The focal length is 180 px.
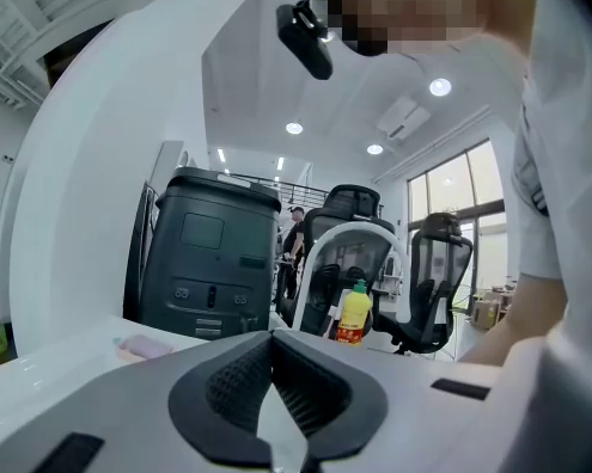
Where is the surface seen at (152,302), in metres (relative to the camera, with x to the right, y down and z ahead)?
(-0.531, 0.247, 0.520)

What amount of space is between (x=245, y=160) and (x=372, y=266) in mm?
6200

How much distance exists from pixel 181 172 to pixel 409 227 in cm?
656.1

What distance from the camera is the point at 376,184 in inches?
257.85

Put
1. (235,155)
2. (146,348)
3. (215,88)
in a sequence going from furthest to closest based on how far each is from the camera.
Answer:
1. (235,155)
2. (215,88)
3. (146,348)

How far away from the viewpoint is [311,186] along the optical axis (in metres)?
6.327

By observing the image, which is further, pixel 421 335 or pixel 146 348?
pixel 421 335

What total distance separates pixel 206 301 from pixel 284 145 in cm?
610.1

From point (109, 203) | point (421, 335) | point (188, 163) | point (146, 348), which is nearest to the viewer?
point (146, 348)

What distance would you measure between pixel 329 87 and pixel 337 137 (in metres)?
1.749

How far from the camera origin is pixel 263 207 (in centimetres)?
76.6

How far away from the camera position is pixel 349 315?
0.363 m

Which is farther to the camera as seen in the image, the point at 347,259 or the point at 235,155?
the point at 235,155

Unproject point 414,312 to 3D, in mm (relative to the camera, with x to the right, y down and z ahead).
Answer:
(706, 431, 930)

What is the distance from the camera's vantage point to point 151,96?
1.069 ft

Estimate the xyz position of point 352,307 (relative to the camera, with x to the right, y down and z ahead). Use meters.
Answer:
(0.122, 0.150, 0.364)

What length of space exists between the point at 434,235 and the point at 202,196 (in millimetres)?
1183

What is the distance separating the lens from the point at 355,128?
4.855m

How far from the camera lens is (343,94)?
388.6cm

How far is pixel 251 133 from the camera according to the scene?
17.737 ft

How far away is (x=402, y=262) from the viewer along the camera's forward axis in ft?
1.083

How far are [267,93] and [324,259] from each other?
5090 millimetres

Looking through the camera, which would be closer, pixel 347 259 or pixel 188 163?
pixel 347 259
